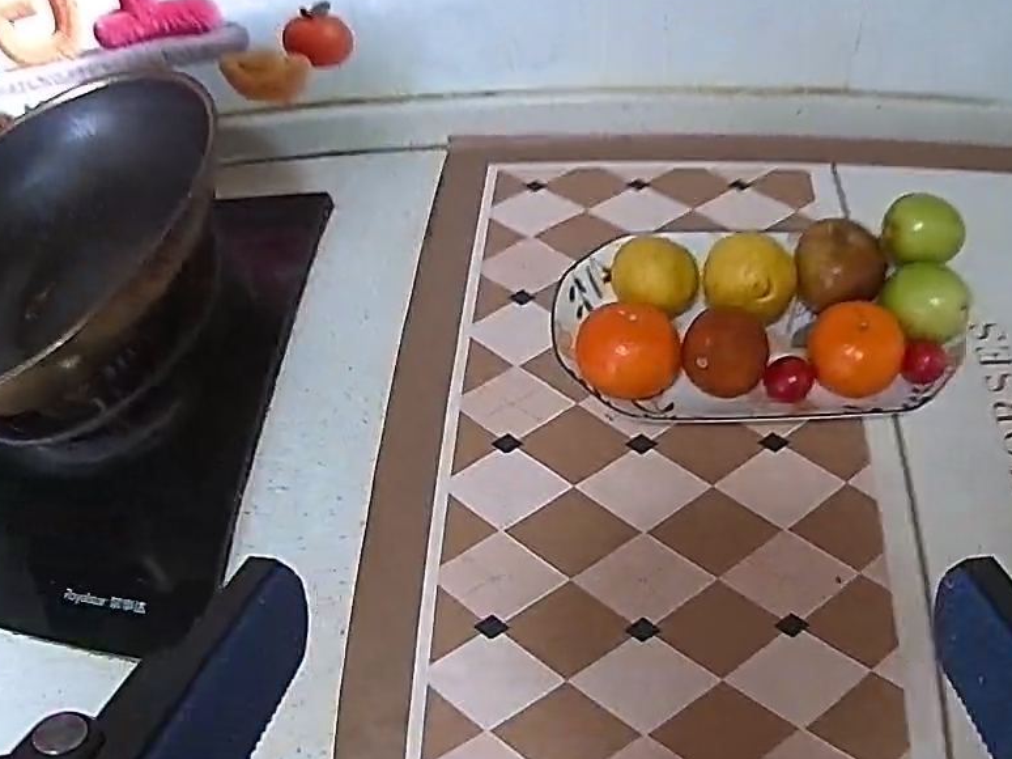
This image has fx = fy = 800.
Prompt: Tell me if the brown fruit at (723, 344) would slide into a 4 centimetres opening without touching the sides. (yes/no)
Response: no

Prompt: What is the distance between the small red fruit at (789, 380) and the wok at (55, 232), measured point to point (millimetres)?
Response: about 572 millimetres

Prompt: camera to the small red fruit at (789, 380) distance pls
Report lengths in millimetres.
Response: about 486 millimetres

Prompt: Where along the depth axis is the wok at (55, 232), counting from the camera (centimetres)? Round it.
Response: about 53 centimetres

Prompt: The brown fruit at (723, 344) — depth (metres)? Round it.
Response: about 0.47 metres

